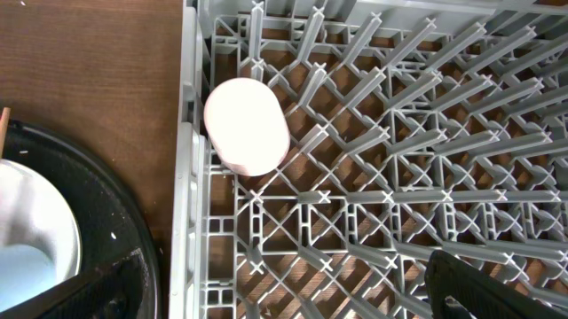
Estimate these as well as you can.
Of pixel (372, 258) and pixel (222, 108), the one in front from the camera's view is pixel (222, 108).
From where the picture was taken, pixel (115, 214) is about 28.5cm away.
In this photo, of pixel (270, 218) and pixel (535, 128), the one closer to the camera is pixel (270, 218).
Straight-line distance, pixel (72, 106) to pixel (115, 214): 12.6cm.
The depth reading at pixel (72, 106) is 30.3cm.
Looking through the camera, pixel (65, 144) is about 27.4cm away.
